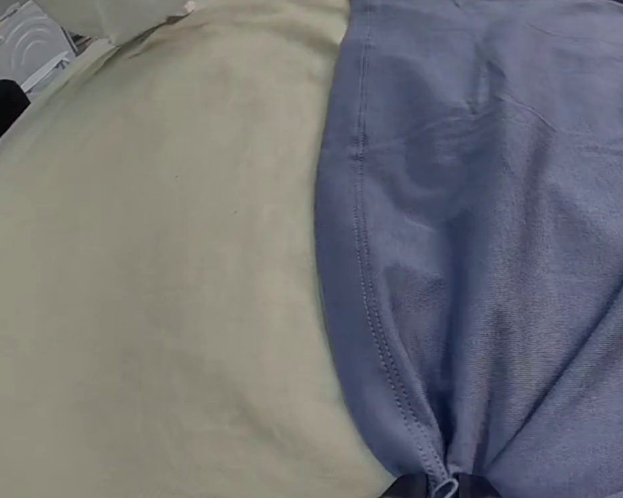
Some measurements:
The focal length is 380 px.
What's the z-distance of the spot at (331, 433) from the camera (centimeters)? Number only.

10.6

What's the z-distance of the spot at (435, 242) from the camera (centimeters)? Number only.

13.3

What's the z-distance of the spot at (226, 421) from the camera (centimeters)? Number only.

12.0

What's the z-distance of the spot at (272, 373) from the camera (centimeters)? Number only.

12.5

What's the z-distance of the spot at (361, 136) from the camera (centimeters)? Number only.

18.4

